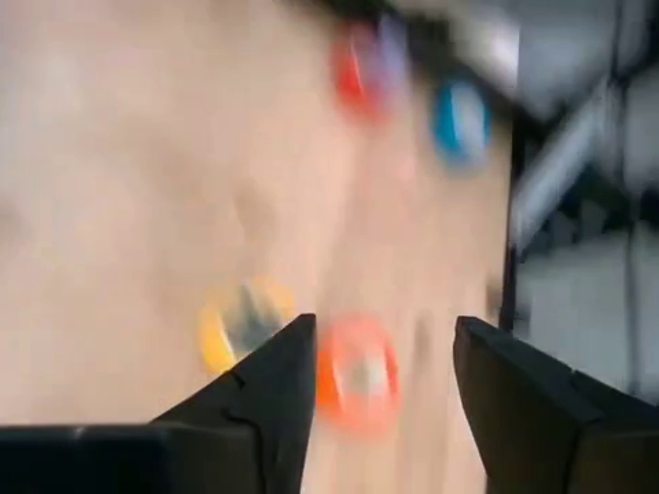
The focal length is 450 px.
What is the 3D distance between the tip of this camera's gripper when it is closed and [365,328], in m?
0.23

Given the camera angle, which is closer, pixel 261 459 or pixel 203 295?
pixel 261 459

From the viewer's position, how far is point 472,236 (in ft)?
1.40

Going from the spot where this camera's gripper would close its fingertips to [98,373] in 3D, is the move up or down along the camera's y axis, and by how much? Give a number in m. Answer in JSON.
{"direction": "down", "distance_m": 0.050}

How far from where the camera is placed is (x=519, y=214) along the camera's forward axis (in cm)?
46.9

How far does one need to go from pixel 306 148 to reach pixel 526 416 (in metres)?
0.32

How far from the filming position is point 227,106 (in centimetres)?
34.0

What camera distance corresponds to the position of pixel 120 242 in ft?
0.90

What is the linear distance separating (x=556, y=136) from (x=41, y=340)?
0.51m

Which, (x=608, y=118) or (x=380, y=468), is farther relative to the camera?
(x=608, y=118)

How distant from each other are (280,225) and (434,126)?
0.21m

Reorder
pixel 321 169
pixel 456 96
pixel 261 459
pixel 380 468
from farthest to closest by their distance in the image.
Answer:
pixel 456 96 → pixel 321 169 → pixel 380 468 → pixel 261 459

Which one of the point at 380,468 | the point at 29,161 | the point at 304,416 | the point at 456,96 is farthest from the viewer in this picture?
the point at 456,96

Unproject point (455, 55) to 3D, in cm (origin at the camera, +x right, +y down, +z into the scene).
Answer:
(13.3, -20.3, 46.8)

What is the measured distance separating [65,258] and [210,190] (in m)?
0.10

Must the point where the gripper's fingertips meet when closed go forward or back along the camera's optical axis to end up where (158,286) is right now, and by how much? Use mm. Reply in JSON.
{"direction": "forward", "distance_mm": 168}

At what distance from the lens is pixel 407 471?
317mm

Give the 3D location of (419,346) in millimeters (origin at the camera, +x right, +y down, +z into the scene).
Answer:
(73, 80, 356)

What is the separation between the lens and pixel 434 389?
13.80 inches

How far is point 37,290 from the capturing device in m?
0.25

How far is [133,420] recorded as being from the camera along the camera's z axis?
9.76 inches

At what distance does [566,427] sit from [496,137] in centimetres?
48.6

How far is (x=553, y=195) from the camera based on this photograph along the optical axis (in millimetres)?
466

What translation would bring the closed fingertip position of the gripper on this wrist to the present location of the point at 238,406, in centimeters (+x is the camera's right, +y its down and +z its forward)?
(-2.6, 0.2, -4.6)

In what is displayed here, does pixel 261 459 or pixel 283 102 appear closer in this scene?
pixel 261 459

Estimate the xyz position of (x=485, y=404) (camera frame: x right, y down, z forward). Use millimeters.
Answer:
(30, 30, 84)

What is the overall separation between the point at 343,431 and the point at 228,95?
0.859 feet
